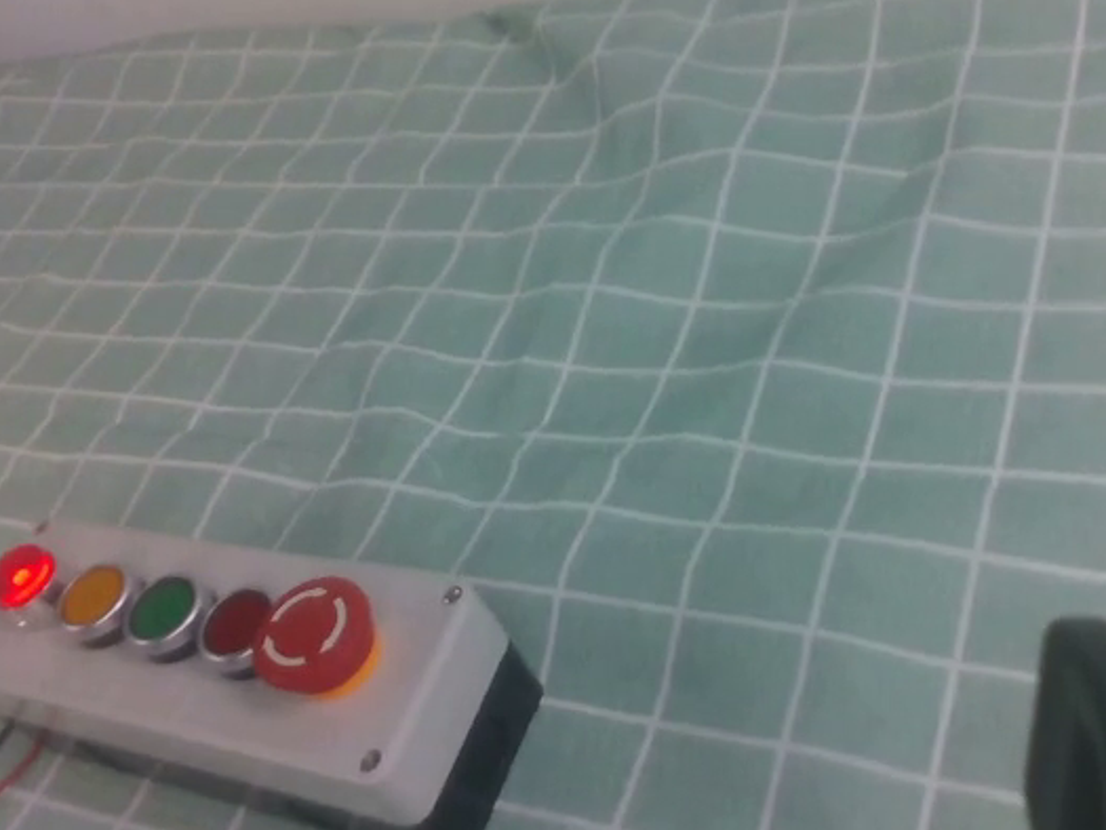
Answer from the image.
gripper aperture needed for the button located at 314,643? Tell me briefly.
About 0.038m, judging by the image.
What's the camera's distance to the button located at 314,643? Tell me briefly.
Close to 0.388m.
